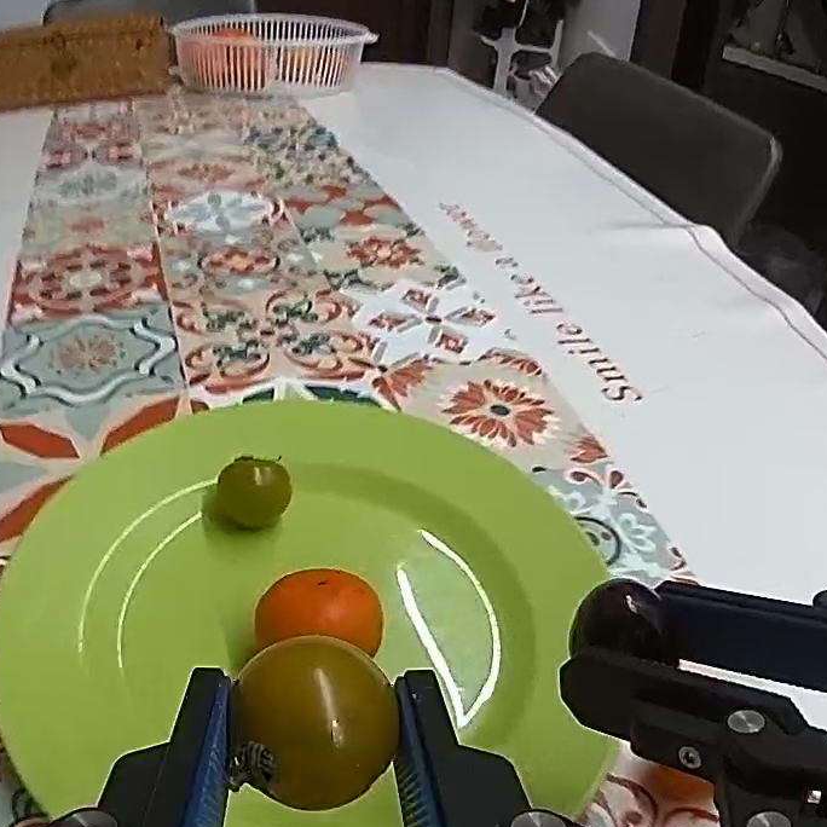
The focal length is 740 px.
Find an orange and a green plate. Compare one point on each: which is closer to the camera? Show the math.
Orange: pixel (336, 606), depth ≈ 22.8 cm
Green plate: pixel (122, 589), depth ≈ 26.4 cm
Comparison: 22.8 < 26.4
Closer: orange
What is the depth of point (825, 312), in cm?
125.6
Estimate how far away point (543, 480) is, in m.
0.332
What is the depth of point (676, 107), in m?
0.645
